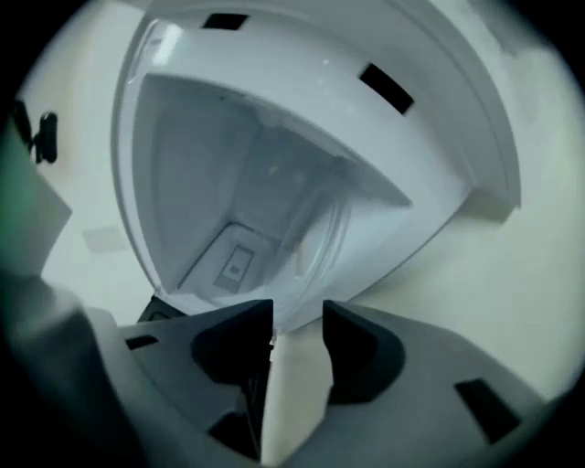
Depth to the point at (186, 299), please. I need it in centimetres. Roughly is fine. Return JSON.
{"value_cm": 19}
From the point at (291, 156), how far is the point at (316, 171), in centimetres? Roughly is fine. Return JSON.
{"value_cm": 7}
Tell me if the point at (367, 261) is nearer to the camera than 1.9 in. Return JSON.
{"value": false}
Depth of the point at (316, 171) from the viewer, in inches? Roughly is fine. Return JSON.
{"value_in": 12}
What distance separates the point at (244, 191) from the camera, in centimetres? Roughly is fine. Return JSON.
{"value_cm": 34}
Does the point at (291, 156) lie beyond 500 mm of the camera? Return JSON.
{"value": false}
